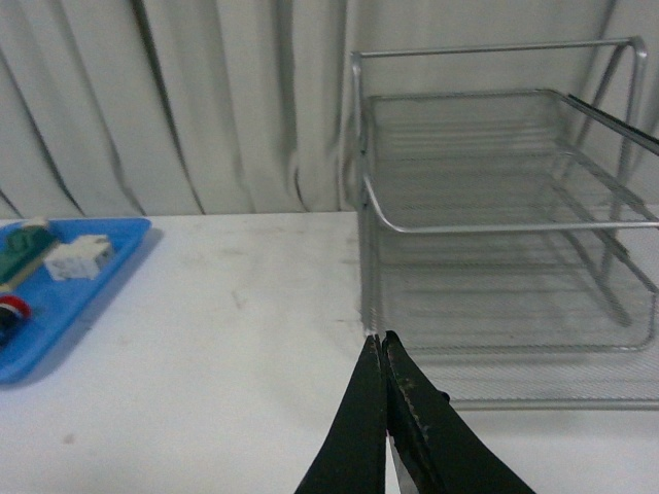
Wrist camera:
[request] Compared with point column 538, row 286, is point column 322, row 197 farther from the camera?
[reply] Yes.
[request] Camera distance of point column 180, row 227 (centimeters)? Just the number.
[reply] 69.0
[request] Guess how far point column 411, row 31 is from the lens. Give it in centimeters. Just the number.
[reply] 53.8
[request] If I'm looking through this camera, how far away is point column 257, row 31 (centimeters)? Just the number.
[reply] 52.0
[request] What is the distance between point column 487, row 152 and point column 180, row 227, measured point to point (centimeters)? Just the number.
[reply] 50.5
